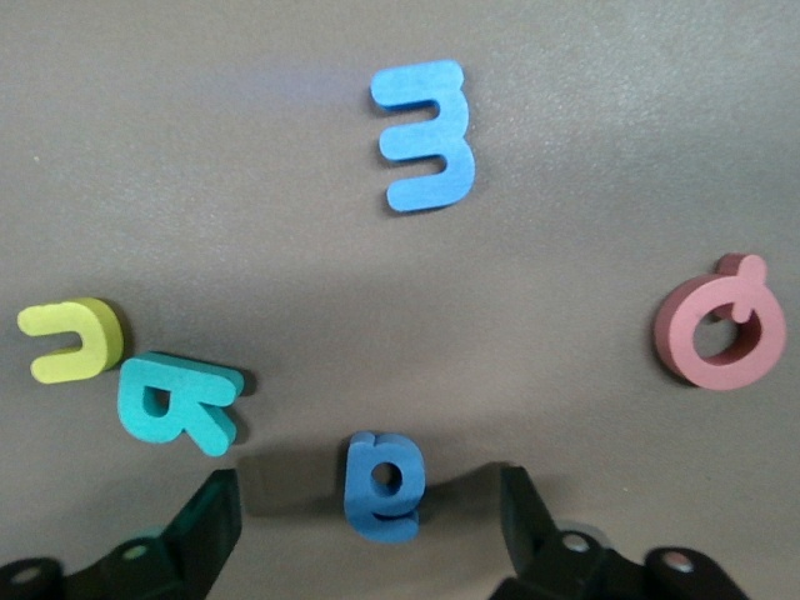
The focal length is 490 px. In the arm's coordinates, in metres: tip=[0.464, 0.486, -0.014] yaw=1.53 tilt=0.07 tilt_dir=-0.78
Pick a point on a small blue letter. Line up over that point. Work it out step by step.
Small blue letter: at (379, 509)
Where the gripper would land: (370, 478)
Gap right in the picture ≈ 0.004 m
Gap up in the picture ≈ -0.001 m
Picture right, in the arm's axes = (cos(yaw), sin(yaw)) = (cos(1.53), sin(1.53)) = (0.041, 0.999)
Picture up, in the arm's axes = (-sin(yaw), cos(yaw)) = (-0.999, 0.041)
Move = gap right × picture right + gap up × picture up = 0.004 × (0.041, 0.999) + (-0.001) × (-0.999, 0.041) = (0.001, 0.004) m
Target = tip + move = (0.464, 0.486) + (0.001, 0.004) = (0.465, 0.490) m
Length of the move = √(0.001² + 0.004²) = 0.004 m
Lined up to begin with (within 0.02 m)? 0.004 < 0.02, so yes
